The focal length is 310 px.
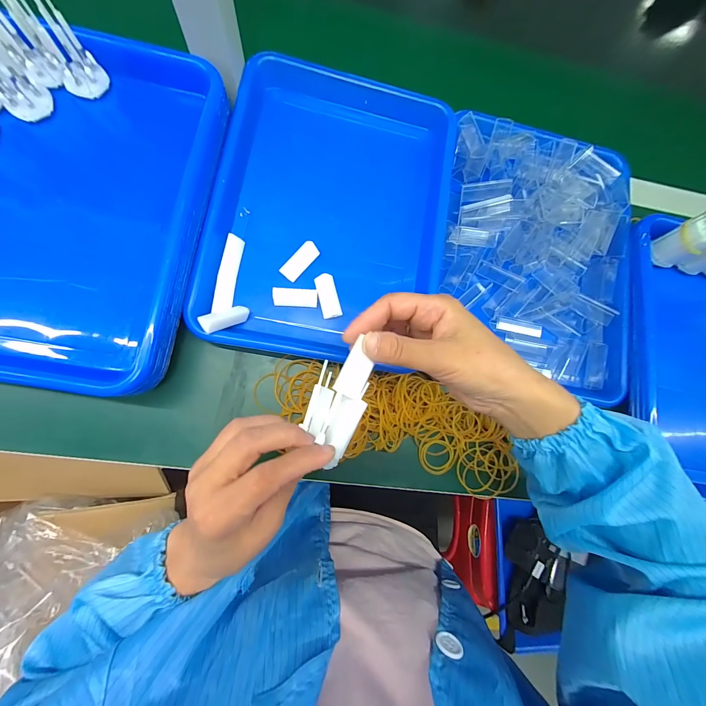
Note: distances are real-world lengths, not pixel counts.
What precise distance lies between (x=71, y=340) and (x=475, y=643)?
1.374 feet

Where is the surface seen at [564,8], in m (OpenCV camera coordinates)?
(0.970, -1.578, 1.429)

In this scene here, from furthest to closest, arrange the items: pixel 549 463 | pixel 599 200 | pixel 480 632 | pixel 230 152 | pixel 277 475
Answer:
1. pixel 599 200
2. pixel 230 152
3. pixel 480 632
4. pixel 549 463
5. pixel 277 475

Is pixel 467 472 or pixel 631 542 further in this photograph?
pixel 467 472

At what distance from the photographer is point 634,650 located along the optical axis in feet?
0.642

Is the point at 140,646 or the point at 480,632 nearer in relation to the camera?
the point at 140,646

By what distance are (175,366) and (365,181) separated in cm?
30.8

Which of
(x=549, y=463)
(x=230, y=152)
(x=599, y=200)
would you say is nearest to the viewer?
(x=549, y=463)

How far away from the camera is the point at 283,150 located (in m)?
0.367

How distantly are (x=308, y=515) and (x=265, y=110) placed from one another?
497mm

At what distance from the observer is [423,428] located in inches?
13.17

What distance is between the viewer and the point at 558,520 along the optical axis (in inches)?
9.48

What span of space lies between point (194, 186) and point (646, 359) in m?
0.504

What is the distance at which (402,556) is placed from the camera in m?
0.401

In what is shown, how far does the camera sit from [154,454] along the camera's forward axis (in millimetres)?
303

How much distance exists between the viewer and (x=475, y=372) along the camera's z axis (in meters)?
0.201

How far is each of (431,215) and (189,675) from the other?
463 millimetres

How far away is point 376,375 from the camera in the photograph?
33.2 cm

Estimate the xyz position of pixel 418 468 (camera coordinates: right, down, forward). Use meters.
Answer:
(0.071, 0.124, 0.334)

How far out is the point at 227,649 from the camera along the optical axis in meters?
0.226

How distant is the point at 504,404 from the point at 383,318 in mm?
103

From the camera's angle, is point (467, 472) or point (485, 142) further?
point (485, 142)

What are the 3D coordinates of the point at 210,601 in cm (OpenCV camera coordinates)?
(-10.5, 18.3, 22.9)
